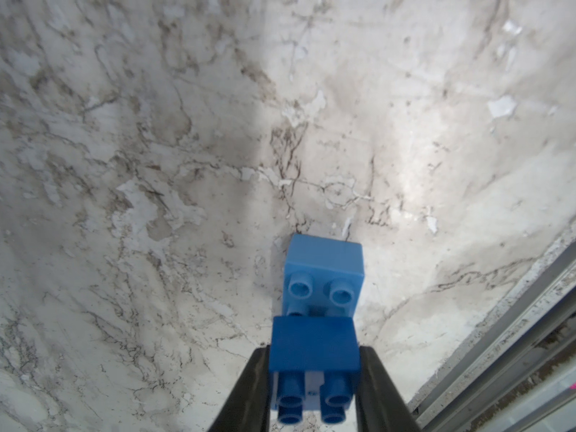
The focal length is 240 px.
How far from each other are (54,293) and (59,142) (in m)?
0.112

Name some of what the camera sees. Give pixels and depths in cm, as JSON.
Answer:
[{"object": "dark blue brick", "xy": [315, 336], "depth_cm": 8.4}, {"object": "light blue brick", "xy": [324, 270], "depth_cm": 9.1}]

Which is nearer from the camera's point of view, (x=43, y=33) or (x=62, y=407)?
(x=43, y=33)

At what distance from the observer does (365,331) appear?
137 mm

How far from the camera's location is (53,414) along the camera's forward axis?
0.962ft

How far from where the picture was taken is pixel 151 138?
104mm

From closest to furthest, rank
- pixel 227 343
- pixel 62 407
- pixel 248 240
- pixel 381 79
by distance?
pixel 381 79, pixel 248 240, pixel 227 343, pixel 62 407

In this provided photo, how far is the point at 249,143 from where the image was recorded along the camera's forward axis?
0.096 meters

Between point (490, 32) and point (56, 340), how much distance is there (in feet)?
1.012

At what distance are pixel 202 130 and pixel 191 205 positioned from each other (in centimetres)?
3.4

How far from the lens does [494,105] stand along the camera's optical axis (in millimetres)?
73

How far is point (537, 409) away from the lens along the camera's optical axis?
0.437ft

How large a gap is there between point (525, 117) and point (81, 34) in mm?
151

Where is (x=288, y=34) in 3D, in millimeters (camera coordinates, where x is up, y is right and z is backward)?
(53, 0, -77)

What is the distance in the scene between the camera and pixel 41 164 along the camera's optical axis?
121mm

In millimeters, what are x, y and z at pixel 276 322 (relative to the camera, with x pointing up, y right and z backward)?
(-37, -4, -89)

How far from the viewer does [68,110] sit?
10.5 cm

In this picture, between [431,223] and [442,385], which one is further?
[442,385]
